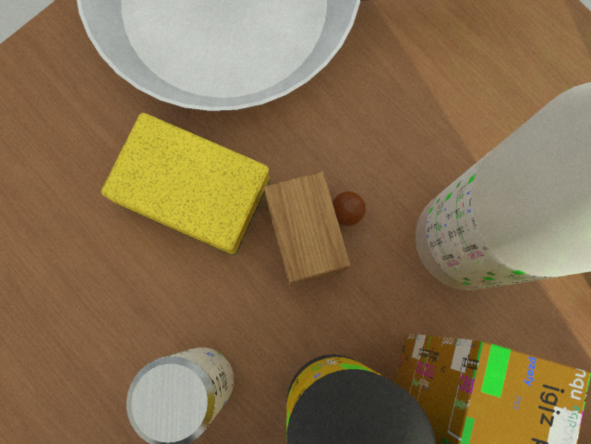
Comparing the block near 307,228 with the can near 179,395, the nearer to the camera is the can.
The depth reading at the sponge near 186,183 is 47 cm.
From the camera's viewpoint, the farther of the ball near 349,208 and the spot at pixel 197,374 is the ball near 349,208.
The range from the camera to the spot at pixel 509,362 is 30 cm.
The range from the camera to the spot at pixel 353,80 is 53 cm.
